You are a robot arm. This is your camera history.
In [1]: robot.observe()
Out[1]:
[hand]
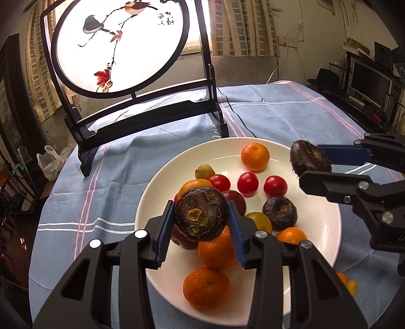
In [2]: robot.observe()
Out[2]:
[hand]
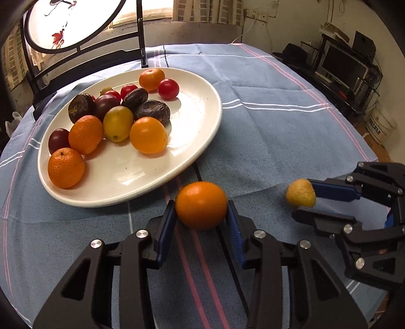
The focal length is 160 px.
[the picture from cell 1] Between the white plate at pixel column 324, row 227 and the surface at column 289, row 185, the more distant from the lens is the surface at column 289, row 185.
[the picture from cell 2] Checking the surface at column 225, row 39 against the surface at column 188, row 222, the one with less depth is the surface at column 188, row 222.
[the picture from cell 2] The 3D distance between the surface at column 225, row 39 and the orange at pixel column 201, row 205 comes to 46.2 inches.
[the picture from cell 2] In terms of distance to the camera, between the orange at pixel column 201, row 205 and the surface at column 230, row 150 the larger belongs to the surface at column 230, row 150.
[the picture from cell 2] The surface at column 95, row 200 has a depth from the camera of 3.7 inches.
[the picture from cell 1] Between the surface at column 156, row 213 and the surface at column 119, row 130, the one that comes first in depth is the surface at column 156, row 213.
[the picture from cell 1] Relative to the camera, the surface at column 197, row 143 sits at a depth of 12.5 inches.
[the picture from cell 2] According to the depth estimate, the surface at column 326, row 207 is 4.8 inches from the camera.
